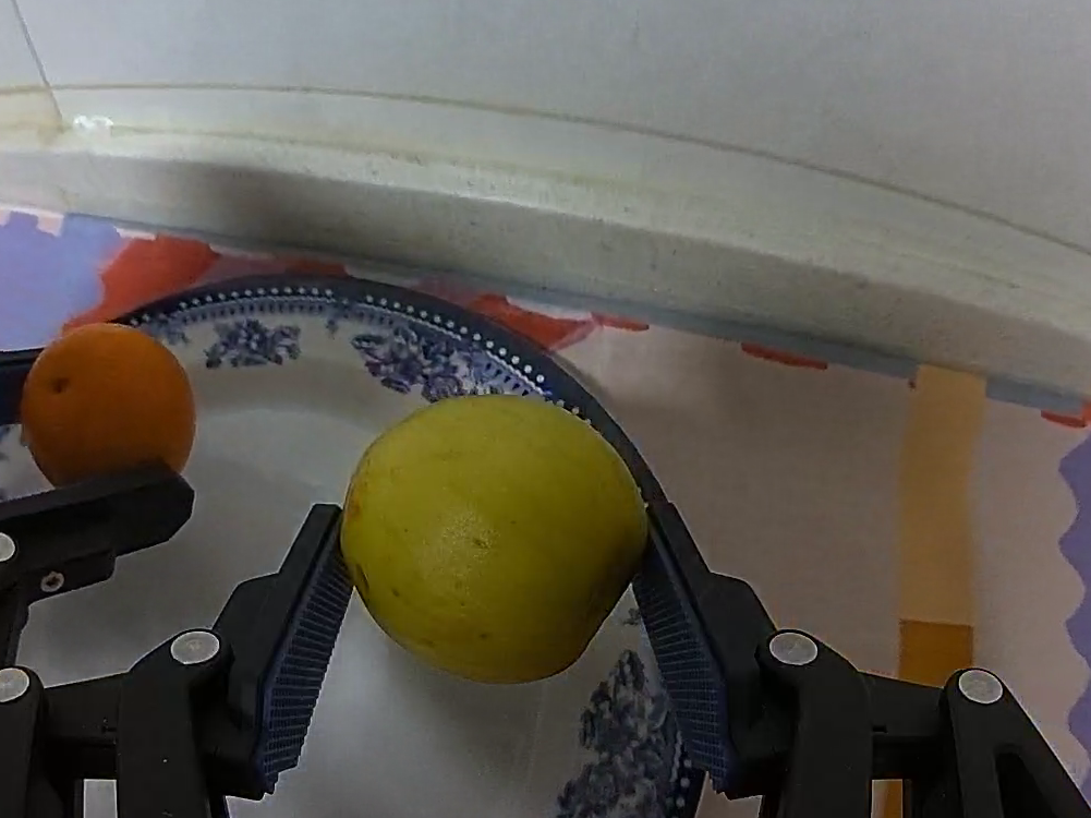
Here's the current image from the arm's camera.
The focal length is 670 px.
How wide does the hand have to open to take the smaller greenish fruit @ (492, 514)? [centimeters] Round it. 4 centimeters
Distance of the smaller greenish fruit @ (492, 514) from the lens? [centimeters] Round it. 9 centimeters
